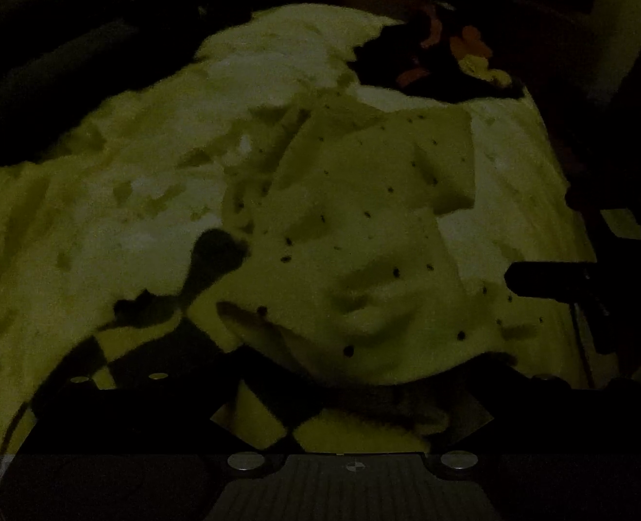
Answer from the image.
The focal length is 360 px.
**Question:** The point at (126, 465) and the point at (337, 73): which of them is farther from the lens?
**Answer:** point at (337, 73)

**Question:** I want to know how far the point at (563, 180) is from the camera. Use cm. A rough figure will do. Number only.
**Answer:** 35

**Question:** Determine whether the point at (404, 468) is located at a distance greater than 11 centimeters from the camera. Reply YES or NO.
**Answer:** NO

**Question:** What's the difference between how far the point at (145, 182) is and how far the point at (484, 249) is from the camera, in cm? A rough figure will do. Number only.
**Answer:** 4

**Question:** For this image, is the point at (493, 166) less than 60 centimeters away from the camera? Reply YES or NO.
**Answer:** YES

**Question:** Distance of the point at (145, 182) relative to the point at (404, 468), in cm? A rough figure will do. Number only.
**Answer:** 35

